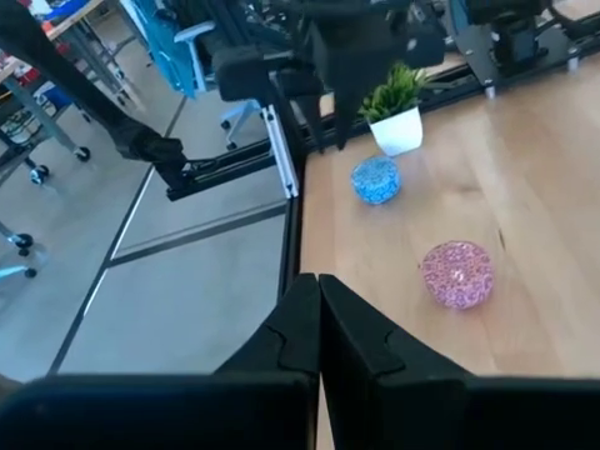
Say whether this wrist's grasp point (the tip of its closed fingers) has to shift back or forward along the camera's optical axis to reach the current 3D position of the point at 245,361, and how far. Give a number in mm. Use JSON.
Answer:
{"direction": "back", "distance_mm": 48}

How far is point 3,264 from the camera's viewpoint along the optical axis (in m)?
2.95

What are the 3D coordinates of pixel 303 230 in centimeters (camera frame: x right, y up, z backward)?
(0.4, -0.8, -58.1)

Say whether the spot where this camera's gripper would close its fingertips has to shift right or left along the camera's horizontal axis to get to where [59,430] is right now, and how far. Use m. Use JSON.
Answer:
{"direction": "left", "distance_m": 0.026}

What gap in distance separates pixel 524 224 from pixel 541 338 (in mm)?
132

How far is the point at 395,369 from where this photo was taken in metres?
0.06

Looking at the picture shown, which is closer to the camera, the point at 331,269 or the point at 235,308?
the point at 331,269

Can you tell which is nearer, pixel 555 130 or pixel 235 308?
pixel 555 130

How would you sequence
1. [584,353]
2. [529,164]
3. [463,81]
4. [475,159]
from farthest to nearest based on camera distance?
[463,81] → [475,159] → [529,164] → [584,353]

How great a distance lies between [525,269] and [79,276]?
259.9cm

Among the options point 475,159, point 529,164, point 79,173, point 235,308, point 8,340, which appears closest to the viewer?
point 529,164

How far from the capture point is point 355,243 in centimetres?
52.2

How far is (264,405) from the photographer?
3.4 cm

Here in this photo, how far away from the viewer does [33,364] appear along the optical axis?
2022mm

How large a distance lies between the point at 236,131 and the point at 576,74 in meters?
2.52

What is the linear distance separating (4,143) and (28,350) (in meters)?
2.32

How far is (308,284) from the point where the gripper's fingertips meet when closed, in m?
0.01

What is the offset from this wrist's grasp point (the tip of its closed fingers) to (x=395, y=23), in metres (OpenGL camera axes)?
(0.060, 0.157, -0.171)

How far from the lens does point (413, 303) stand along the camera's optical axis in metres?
0.43

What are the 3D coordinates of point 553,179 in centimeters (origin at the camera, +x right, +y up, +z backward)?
(28.0, 5.1, -46.1)

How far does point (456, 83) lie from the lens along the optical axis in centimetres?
62.7

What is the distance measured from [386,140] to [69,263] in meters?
2.67

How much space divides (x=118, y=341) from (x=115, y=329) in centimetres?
9.8

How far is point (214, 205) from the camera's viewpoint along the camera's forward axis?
237.8 cm

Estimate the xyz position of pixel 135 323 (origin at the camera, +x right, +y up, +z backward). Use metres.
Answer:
(-0.791, -0.471, -1.916)

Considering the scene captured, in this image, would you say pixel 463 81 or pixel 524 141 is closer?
pixel 524 141

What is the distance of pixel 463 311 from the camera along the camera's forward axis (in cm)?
39.9
